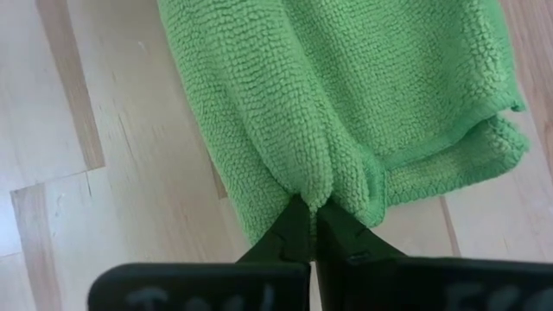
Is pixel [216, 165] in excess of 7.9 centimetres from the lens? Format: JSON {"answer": true}
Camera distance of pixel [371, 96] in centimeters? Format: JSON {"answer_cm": 11.3}
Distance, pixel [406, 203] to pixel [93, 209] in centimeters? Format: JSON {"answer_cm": 13.1}
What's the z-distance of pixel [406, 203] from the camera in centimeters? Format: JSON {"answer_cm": 11.9}
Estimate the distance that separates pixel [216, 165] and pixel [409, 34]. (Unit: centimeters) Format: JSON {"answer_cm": 9.5}
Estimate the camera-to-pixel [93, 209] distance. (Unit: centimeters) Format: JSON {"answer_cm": 11.5}
